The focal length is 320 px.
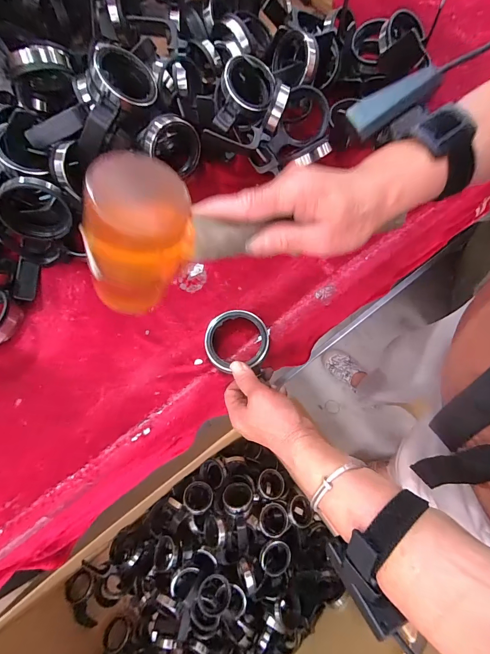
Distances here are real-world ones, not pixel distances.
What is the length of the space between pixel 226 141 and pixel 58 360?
335mm

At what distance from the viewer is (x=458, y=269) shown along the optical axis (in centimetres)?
93.9

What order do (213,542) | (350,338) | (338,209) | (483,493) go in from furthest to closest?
(350,338), (213,542), (483,493), (338,209)

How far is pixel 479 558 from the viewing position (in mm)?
203

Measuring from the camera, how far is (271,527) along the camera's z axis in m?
0.80

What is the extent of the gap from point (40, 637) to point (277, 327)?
0.97 metres

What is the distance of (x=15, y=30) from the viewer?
18.81 inches

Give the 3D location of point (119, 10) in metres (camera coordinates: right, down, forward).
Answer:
(-0.198, -0.505, 0.520)

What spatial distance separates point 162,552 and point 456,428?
0.82 m

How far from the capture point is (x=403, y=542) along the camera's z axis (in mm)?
218

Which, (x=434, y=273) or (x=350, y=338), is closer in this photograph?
(x=434, y=273)

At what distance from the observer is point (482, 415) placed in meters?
0.26

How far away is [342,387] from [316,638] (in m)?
0.65

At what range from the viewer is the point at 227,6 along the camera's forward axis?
0.56 meters

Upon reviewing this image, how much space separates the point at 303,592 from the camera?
0.78 metres

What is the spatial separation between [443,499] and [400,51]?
0.61 metres

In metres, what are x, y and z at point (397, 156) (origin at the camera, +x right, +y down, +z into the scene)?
(0.115, -0.127, 0.233)

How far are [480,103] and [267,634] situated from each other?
104.3cm

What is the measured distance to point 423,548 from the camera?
0.691 ft

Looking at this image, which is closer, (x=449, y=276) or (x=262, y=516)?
(x=262, y=516)

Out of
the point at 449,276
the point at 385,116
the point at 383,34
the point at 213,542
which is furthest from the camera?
the point at 449,276

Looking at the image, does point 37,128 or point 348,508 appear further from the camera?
point 37,128

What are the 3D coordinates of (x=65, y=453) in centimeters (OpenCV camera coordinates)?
(-18.8, 13.3, 35.2)
